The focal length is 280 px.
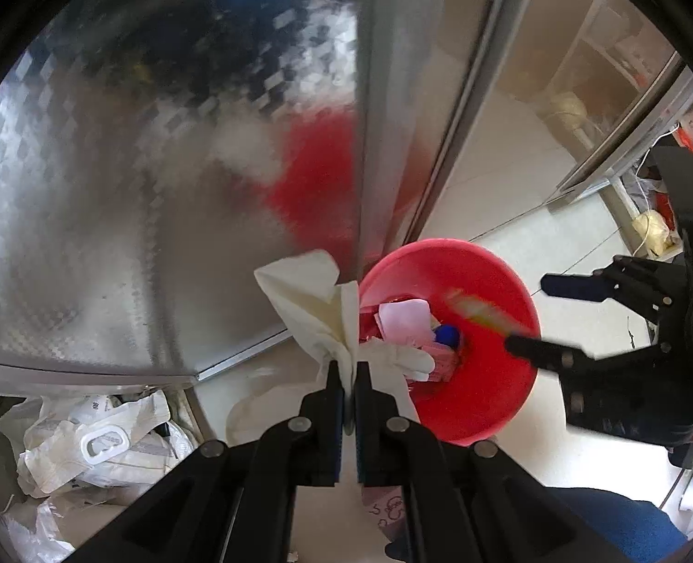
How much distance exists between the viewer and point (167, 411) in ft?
1.024

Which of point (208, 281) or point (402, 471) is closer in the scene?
point (402, 471)

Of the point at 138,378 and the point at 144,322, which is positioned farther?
the point at 138,378

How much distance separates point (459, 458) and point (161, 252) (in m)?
0.151

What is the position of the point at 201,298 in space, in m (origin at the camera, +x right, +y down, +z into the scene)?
(-0.107, 0.011, 0.190)

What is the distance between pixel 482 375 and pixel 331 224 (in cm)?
28.5

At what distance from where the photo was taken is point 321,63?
70 mm

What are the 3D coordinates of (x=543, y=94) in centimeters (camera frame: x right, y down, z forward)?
(13.7, -13.2, 12.7)

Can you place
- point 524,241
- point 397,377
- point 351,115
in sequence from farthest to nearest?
point 524,241
point 397,377
point 351,115

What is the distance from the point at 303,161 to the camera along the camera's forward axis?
0.116m

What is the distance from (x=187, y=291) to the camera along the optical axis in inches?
6.68

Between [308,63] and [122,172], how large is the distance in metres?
0.071

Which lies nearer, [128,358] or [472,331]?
[128,358]

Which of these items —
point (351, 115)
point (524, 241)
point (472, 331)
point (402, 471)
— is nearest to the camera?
point (402, 471)

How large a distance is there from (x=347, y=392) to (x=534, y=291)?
55.6cm

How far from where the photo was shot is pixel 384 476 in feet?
0.194

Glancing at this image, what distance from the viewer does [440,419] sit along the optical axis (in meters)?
0.309

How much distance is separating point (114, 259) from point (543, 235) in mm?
724

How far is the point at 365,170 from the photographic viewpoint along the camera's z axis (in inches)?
5.42

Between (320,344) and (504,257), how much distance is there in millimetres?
525

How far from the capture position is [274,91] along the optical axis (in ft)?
0.243

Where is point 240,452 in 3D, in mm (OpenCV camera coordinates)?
(-30, 47, 64)

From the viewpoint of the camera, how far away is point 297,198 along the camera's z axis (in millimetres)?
142
